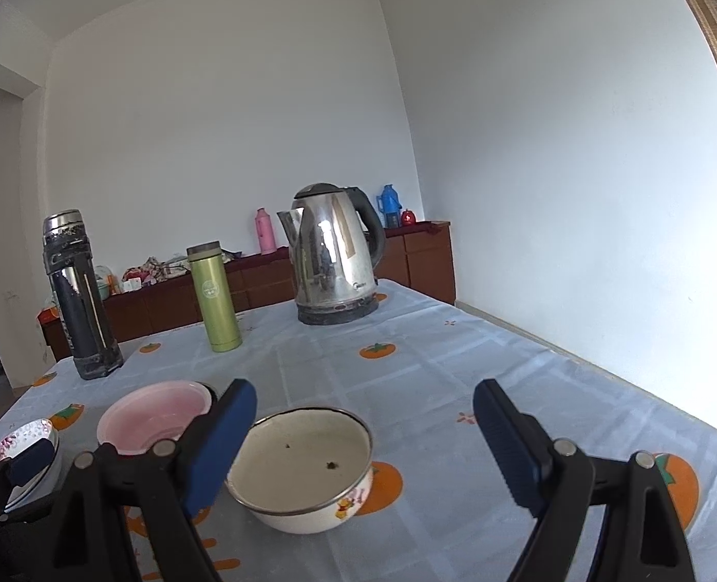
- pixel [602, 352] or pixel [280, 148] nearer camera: pixel [602, 352]
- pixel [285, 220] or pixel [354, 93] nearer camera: pixel [285, 220]
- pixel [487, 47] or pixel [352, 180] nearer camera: pixel [487, 47]
